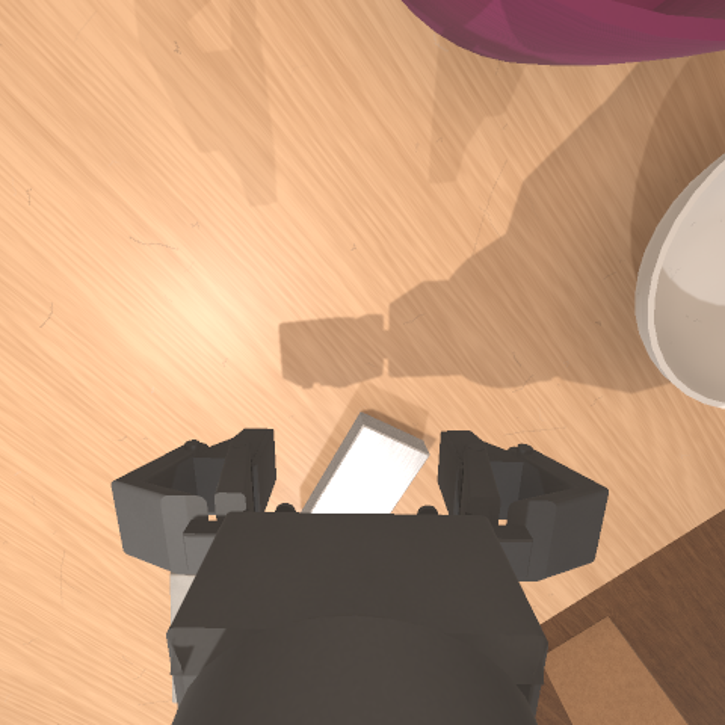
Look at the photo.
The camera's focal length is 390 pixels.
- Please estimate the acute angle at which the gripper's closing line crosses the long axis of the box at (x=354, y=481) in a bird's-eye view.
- approx. 62 deg
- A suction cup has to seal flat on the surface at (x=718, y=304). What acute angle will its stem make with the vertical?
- approx. 0 deg
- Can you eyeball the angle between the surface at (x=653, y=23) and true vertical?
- approx. 90 deg
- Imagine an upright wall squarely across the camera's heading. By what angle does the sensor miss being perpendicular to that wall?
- approx. 20 deg
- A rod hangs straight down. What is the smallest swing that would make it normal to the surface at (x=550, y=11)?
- approx. 81 deg
